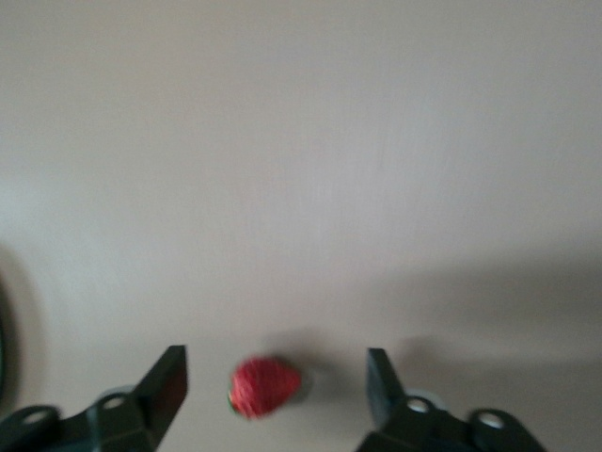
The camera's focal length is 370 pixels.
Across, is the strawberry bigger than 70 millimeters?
No.
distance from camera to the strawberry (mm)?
189
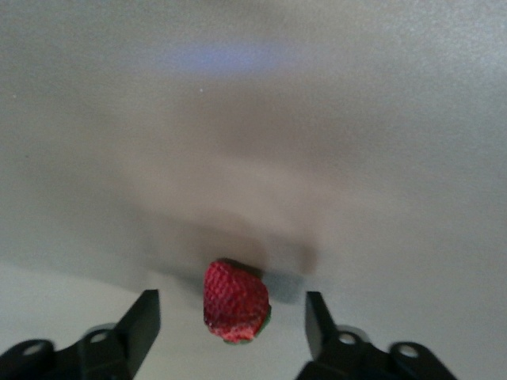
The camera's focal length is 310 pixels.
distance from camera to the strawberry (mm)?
140
